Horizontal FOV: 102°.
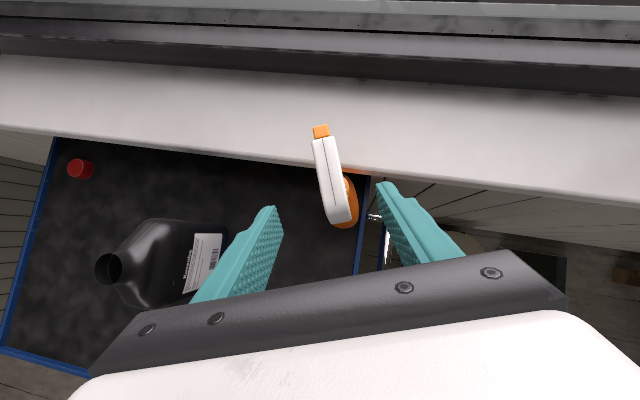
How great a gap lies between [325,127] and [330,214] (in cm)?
8.6

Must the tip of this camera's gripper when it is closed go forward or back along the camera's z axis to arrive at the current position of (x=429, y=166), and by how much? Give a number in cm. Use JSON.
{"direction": "forward", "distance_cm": 14.5}

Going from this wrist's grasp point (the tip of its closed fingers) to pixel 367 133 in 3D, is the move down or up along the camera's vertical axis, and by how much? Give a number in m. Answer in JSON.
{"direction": "up", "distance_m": 0.095}

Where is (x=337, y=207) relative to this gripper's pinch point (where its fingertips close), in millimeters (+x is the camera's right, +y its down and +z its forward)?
(11, 0, 64)

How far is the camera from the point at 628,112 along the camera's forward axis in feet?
1.009

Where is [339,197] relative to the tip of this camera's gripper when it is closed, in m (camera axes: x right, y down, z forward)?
(0.013, -0.009, 0.063)

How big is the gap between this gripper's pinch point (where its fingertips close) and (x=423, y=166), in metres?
0.199

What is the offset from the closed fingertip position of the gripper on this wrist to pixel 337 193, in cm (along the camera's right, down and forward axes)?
(1.1, -1.3, 6.3)

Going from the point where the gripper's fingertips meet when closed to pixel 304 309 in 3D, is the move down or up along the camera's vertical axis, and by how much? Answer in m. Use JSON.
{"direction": "down", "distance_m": 0.021}

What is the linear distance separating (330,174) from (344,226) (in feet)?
0.491

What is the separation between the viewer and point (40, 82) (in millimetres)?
433

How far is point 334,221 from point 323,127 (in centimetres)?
9.6

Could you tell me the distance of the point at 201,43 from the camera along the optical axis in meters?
0.341

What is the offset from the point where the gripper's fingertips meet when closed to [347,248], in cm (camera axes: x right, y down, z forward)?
(4.3, 7.8, 27.3)

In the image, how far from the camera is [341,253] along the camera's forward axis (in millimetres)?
458

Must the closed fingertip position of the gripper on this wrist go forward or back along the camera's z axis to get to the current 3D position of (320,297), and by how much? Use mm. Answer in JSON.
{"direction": "back", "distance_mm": 117}

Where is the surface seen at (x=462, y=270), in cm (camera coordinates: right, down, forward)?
(3.6, 1.8, 6.6)

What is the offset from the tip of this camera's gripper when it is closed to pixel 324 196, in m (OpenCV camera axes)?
(-0.001, -0.010, 0.065)

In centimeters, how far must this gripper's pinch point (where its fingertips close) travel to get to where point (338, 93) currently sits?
23.3

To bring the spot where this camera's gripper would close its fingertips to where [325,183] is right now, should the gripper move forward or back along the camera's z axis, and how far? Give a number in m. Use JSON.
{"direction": "forward", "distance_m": 0.065}
